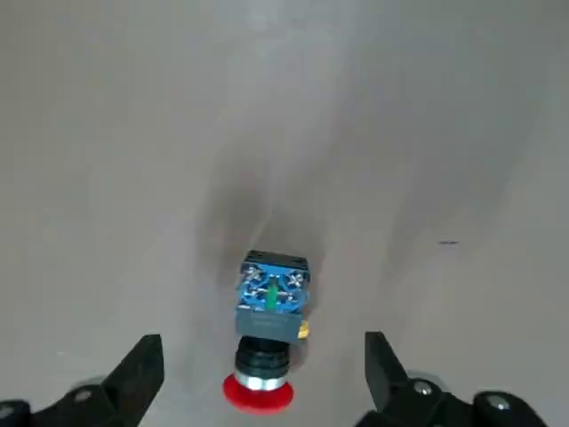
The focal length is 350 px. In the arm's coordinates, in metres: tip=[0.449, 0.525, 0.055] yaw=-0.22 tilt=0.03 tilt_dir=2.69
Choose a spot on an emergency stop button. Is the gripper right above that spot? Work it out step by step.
Emergency stop button: at (265, 334)
Where the gripper would land: (269, 319)
Gap right in the picture ≈ -0.002 m
Gap up in the picture ≈ -0.008 m
Picture right, in the arm's axes = (cos(yaw), sin(yaw)) = (cos(-0.22), sin(-0.22)) = (0.976, -0.218)
Picture up, in the arm's axes = (-sin(yaw), cos(yaw)) = (0.218, 0.976)
Move = gap right * picture right + gap up * picture up = -0.002 * (0.976, -0.218) + (-0.008) * (0.218, 0.976) = (-0.004, -0.007) m
Target = tip + move = (0.449, 0.525) + (-0.004, -0.007) = (0.445, 0.518) m
Distance to move = sqrt((-0.004)^2 + (-0.007)^2) = 0.008 m
Lined up (within 0.02 m)? 0.008 < 0.02, so yes
